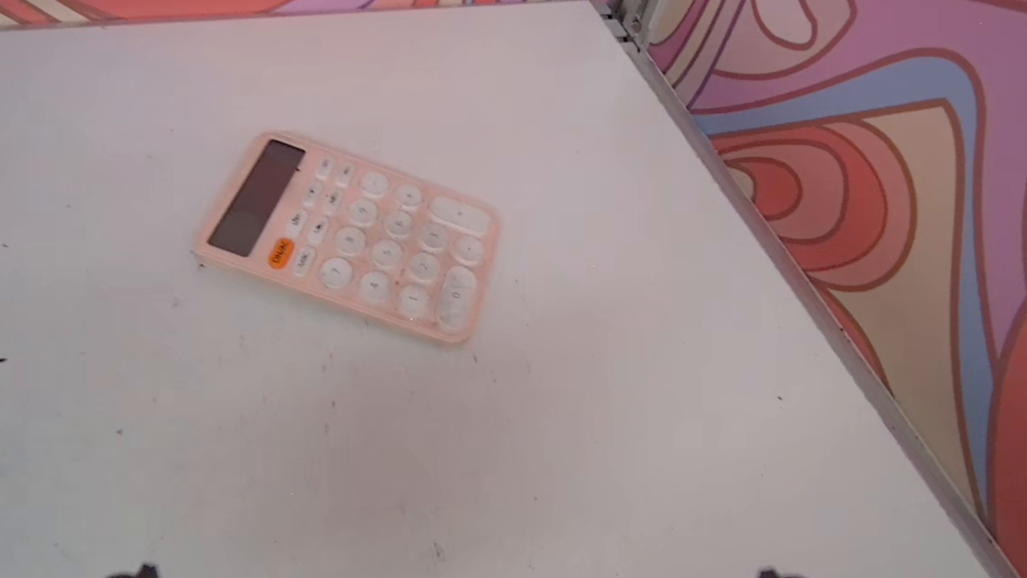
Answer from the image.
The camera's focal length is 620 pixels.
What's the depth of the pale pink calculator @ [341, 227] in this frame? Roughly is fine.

32cm.

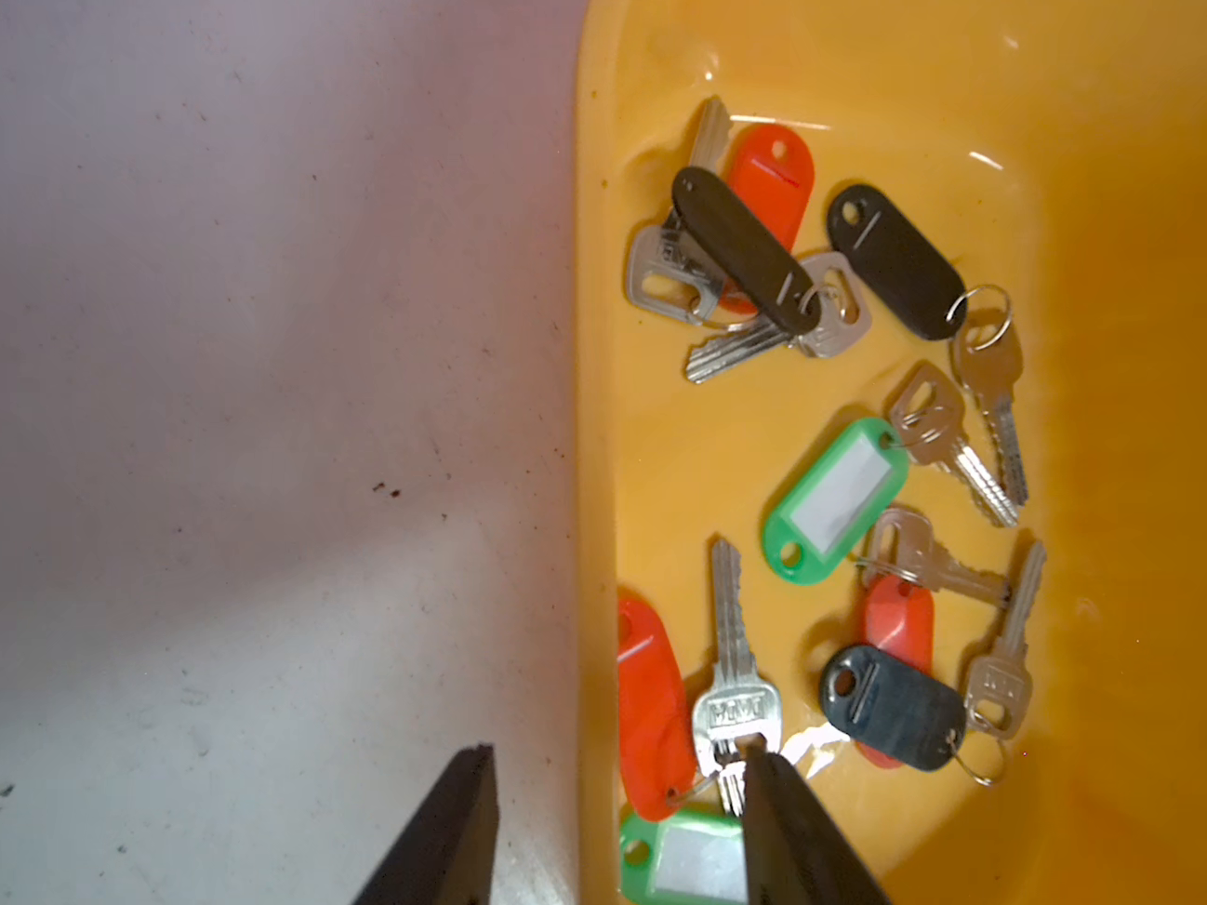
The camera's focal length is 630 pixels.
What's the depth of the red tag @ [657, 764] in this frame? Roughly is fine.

15cm.

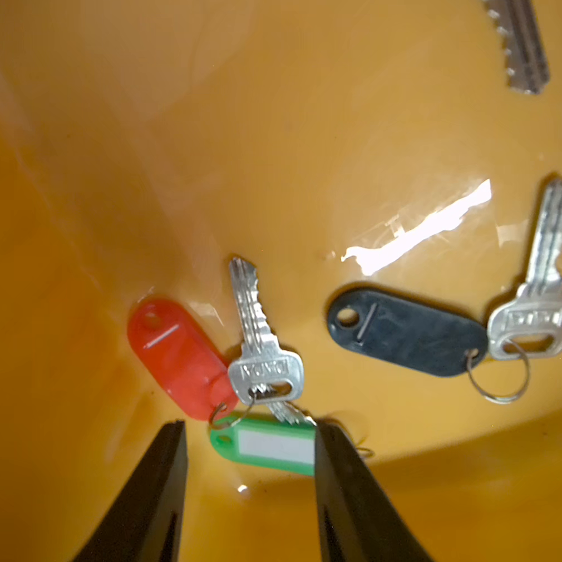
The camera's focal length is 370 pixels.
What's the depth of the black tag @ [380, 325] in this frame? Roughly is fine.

11cm.

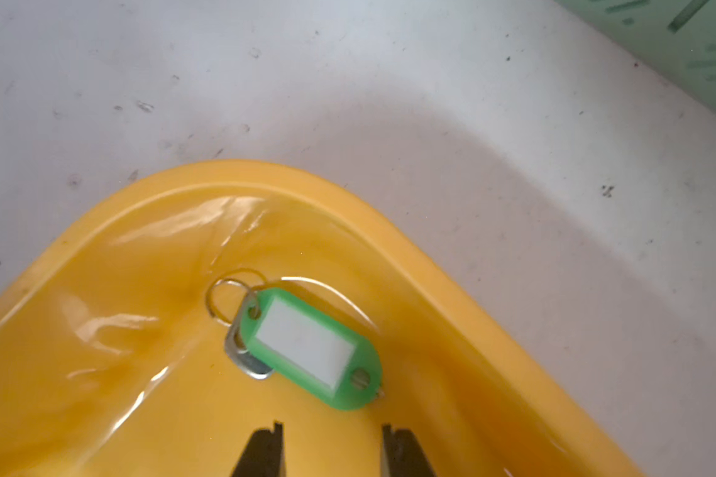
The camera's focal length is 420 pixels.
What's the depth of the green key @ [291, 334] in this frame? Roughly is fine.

13cm.

